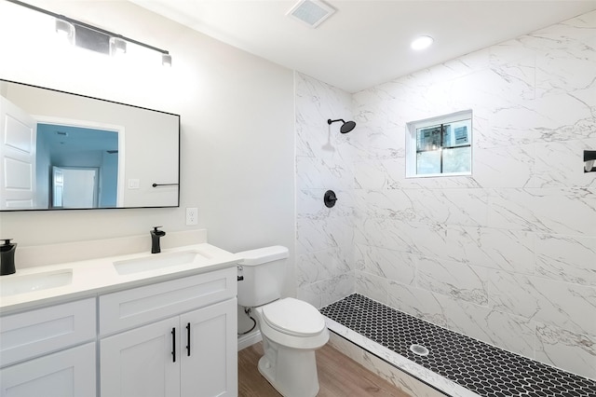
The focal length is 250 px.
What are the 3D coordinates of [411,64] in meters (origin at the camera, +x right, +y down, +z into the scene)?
(1.02, -1.20, 2.26)

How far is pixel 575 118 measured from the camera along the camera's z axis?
5.35 feet

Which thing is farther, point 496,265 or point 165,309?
point 496,265

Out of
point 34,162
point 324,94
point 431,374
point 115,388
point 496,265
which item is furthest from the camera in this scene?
point 324,94

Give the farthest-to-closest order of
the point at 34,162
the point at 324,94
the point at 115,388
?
the point at 324,94 → the point at 34,162 → the point at 115,388

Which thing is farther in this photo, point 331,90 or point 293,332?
point 331,90

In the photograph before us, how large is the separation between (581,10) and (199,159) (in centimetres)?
264

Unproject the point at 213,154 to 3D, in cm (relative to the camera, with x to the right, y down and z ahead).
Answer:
(-62, -33, 186)

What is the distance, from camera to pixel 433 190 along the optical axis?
7.46ft

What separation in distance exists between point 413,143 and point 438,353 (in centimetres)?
182

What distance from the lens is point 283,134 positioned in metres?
2.28

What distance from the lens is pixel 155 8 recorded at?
5.14 ft

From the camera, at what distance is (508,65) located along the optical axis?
187 centimetres

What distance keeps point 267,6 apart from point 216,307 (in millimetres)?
1776

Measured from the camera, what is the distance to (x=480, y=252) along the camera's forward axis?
6.61 ft

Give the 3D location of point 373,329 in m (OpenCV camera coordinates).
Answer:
(0.66, 1.13, 2.17)

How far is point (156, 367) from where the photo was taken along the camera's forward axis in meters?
1.15

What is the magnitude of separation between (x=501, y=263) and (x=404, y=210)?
0.84 meters

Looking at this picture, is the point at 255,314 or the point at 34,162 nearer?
the point at 34,162

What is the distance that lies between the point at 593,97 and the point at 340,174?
186 cm

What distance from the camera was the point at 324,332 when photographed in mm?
1566

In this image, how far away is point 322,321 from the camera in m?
1.59

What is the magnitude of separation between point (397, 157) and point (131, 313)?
94.5 inches
